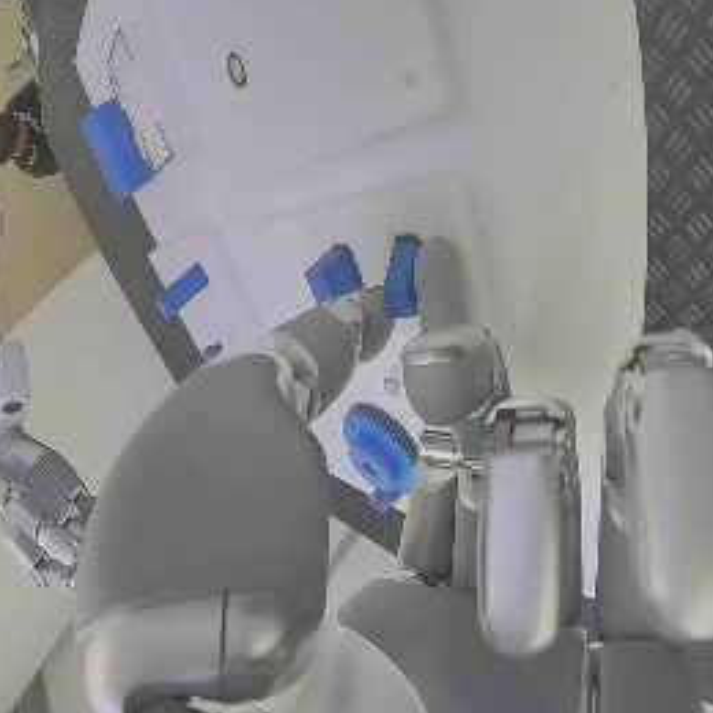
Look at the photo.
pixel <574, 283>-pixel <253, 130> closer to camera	Pixel <574, 283>.
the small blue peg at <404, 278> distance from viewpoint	12 centimetres.
